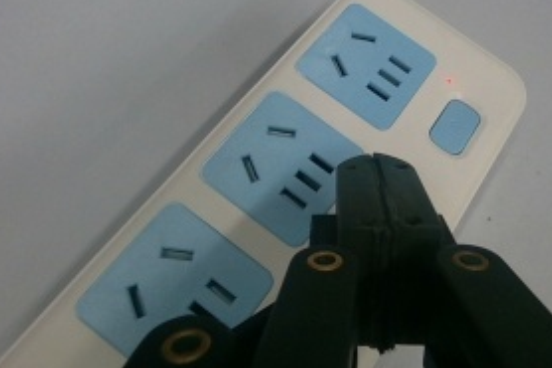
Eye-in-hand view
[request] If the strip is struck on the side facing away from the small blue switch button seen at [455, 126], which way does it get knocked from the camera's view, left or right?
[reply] right
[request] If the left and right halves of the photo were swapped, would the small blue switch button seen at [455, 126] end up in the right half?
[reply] no
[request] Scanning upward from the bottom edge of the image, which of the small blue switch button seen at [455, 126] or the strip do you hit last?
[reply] the small blue switch button
